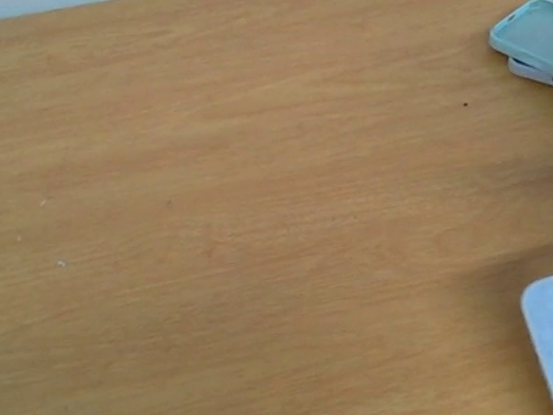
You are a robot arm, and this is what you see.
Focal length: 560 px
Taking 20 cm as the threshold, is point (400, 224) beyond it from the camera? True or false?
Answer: True
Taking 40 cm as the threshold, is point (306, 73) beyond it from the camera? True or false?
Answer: True
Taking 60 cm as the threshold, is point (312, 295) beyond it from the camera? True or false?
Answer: False
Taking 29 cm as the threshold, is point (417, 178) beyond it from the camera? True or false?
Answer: True
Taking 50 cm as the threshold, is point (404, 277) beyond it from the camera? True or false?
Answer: False
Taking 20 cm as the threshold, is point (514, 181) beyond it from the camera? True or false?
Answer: True
